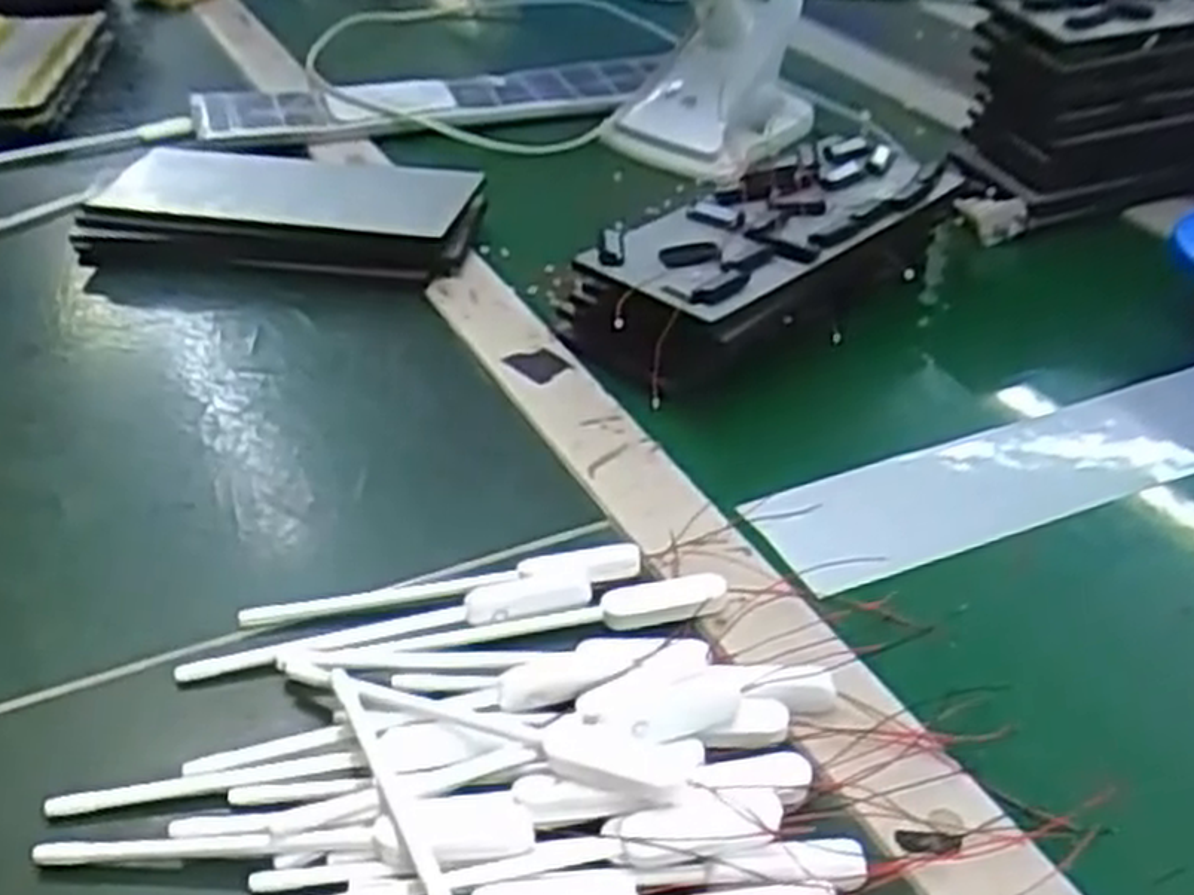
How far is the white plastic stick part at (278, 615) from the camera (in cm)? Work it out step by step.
Opposite edges: (239, 625), (641, 557)
Real size ≈ 15.0 cm
Size in pixels = √((641 − 239)² + (625 − 557)²) = 408 px
Focal length ≈ 1190 px
Distance = focal length × real size / size in pixels = 1190 × 15.0 / 408 = 43.8 cm
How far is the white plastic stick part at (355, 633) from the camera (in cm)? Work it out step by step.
Opposite edges: (179, 681), (578, 578)
Real size ≈ 14.5 cm
Size in pixels = √((578 − 179)² + (681 − 578)²) = 412 px
Distance = focal length × real size / size in pixels = 1190 × 14.5 / 412 = 41.9 cm
